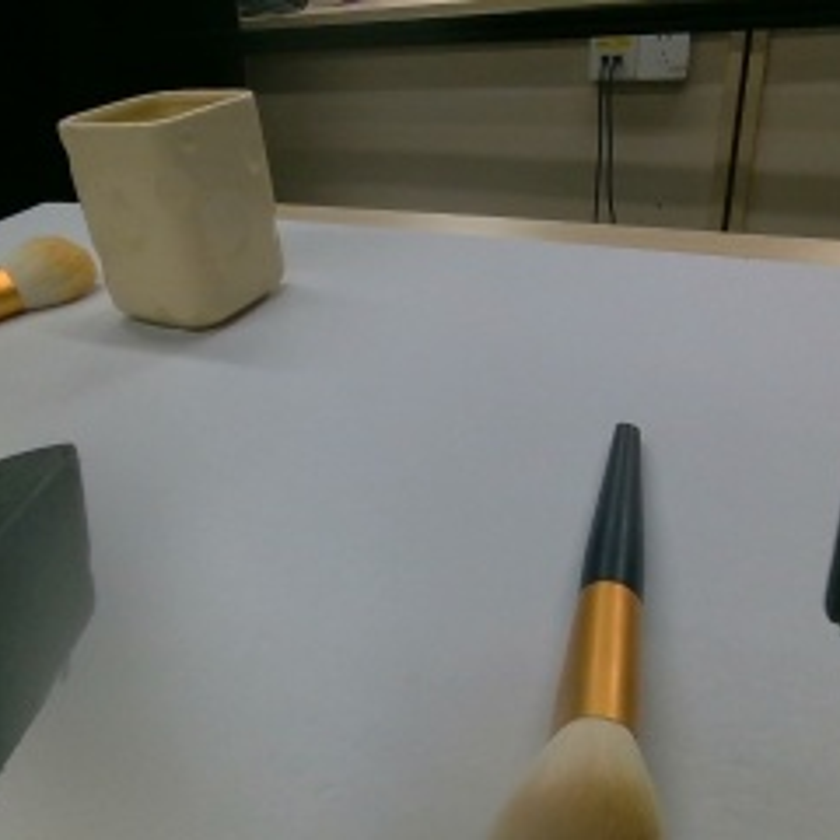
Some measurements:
<question>Which side of the frame, left or right, would you cut away to lose the cup while keeping the gold ferrule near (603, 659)? Return JSON.</question>
<answer>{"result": "left"}</answer>
<question>Split the photo with one vertical cut so the gold ferrule and the cup land in different parts: is the cup in the right or left part? Return JSON.</question>
<answer>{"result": "left"}</answer>
<question>Under the convention that brightness falls off with distance from the lens in a depth image, which object shows up more brightly, the gold ferrule or the cup? Return JSON.</question>
<answer>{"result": "the gold ferrule"}</answer>
<question>If the photo were flipped upside down, which of the cup or the gold ferrule would end up nearer the top edge? Return JSON.</question>
<answer>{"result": "the gold ferrule"}</answer>
<question>Pulled directly away from the camera, would the cup lead the way ahead of the gold ferrule? Return JSON.</question>
<answer>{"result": "yes"}</answer>
